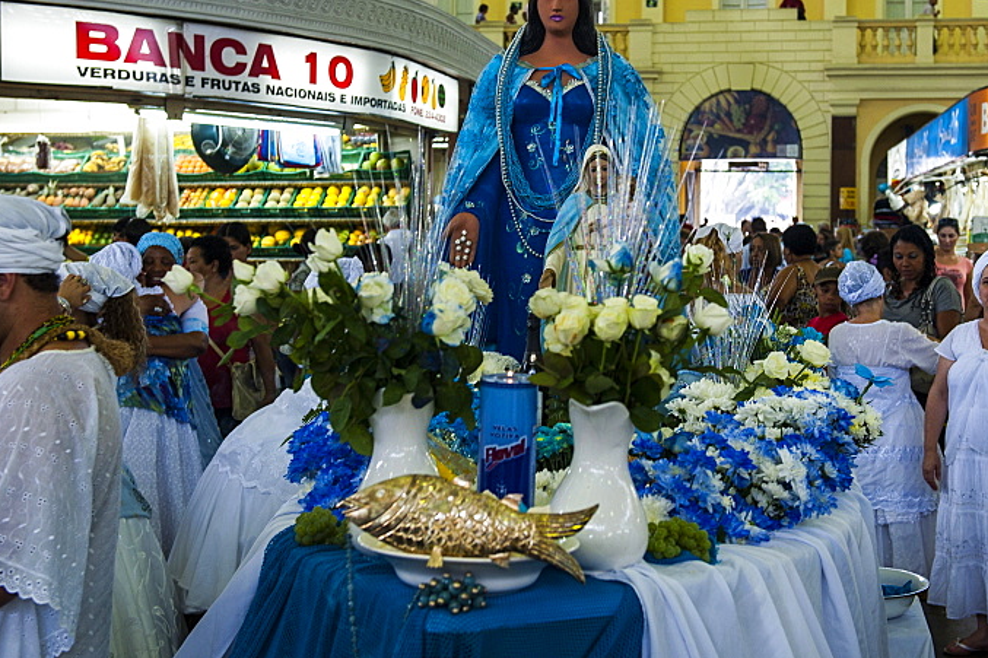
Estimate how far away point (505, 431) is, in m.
2.54
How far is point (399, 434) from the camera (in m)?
2.54
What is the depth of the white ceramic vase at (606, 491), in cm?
241.4
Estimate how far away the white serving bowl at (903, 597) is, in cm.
393.8
